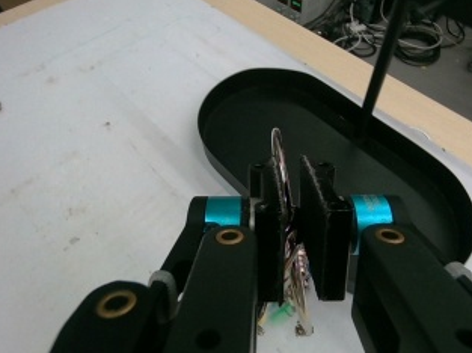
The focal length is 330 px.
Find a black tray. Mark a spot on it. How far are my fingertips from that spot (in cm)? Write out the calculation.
Where the fingertips would meet: at (280, 190), depth ≈ 11.2 cm
Black tray: at (264, 100), depth ≈ 39.9 cm
Forward = object depth − fingertip depth = 39.9 − 11.2 = 28.7 cm
Right of the fingertips ≈ 0.4 cm
Down from the fingertips ≈ -9.3 cm
Straight-line distance = √(forward² + right² + down²) = √(28.7² + 0.4² + (-9.3)²) = 30.2 cm
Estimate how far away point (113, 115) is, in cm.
39.5
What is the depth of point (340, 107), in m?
0.371
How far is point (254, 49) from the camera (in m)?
0.453
